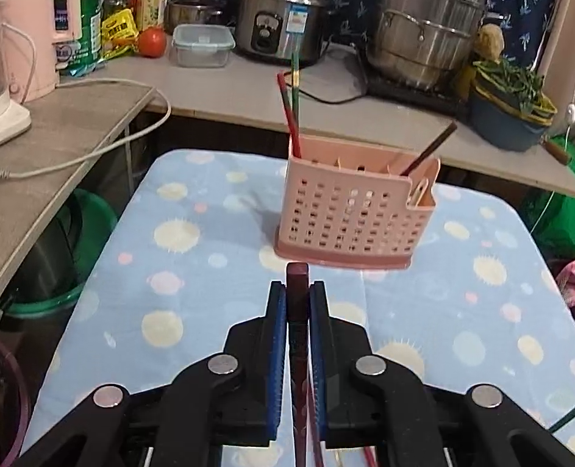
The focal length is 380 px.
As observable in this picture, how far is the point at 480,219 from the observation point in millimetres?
609

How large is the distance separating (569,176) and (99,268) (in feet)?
3.470

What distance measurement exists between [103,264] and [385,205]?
1.141 feet

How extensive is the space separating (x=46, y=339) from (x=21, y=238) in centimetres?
32.1

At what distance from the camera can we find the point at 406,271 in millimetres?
490

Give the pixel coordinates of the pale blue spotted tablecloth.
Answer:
(186, 280)

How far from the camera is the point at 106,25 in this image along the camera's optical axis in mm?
811

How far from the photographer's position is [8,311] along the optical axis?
0.490 meters

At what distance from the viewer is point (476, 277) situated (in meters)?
0.499

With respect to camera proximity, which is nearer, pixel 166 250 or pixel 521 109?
pixel 166 250

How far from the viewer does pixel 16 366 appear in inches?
18.32

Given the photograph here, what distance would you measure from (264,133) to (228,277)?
369mm

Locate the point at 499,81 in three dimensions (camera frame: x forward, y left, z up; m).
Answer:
(0.709, -0.489, 0.338)

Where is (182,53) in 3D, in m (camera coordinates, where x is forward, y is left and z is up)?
(0.779, 0.249, 0.414)

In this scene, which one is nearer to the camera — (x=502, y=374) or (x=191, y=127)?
(x=502, y=374)

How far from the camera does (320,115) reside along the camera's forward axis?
724mm

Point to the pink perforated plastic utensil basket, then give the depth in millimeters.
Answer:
(354, 213), 427 millimeters

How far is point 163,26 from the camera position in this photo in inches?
37.86

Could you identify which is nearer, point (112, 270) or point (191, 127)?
point (112, 270)
